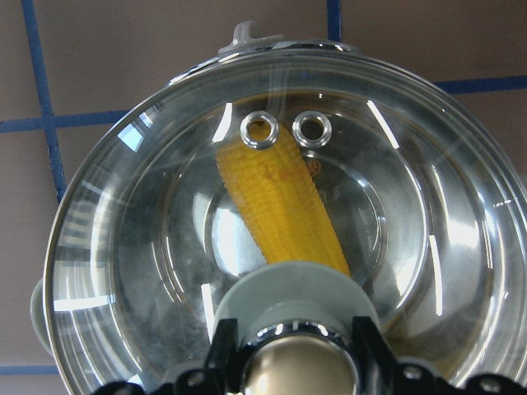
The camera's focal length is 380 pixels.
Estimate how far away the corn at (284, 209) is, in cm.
23.2
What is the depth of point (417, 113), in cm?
18.9
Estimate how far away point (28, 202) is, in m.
0.336
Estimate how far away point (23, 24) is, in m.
0.302
